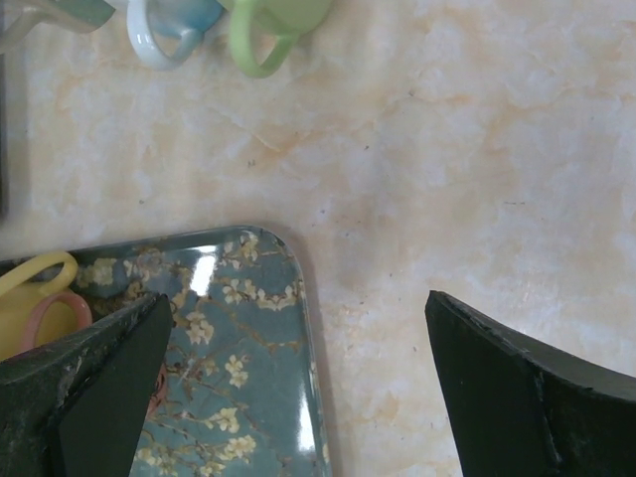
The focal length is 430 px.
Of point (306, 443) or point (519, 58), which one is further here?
point (306, 443)

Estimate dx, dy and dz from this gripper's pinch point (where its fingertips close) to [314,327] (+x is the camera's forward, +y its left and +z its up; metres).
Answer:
(0.168, -0.004, -0.044)

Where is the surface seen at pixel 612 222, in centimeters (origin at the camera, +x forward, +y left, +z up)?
(27.0, -18.4, 1.0)

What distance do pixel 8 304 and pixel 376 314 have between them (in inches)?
10.42

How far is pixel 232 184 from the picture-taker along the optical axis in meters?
0.329

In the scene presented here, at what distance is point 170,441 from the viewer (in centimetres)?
34.2

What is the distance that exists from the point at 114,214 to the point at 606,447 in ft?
1.198

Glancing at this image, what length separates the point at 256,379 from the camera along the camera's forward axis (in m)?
0.324

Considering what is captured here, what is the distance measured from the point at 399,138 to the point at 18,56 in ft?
1.133

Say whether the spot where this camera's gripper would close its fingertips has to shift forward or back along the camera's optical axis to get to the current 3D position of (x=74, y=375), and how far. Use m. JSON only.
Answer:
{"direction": "back", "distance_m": 0.063}

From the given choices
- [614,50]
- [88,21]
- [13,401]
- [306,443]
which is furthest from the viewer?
[88,21]

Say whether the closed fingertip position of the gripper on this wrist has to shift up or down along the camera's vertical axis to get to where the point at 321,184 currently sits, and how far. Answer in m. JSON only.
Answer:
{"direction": "up", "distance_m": 0.061}

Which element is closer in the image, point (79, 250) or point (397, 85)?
point (397, 85)

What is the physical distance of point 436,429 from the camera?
11.75 inches

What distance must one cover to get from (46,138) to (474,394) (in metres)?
0.402

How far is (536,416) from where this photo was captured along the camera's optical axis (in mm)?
81

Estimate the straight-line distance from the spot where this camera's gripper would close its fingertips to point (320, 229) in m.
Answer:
0.168

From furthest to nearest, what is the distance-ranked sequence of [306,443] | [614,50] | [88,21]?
[88,21] → [306,443] → [614,50]

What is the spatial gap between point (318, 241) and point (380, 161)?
0.072 metres

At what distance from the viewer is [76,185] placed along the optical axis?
1.193 feet

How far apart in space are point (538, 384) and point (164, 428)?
1.099 ft

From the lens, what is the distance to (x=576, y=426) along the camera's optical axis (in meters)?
0.069

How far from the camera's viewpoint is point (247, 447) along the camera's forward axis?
327 mm

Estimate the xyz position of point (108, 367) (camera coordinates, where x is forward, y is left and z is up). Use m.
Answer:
(0.100, 0.050, -0.030)

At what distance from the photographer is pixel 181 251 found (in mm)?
337

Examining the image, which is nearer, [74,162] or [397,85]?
[397,85]

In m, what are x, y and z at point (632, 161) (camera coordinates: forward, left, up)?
(0.267, -0.194, 0.048)
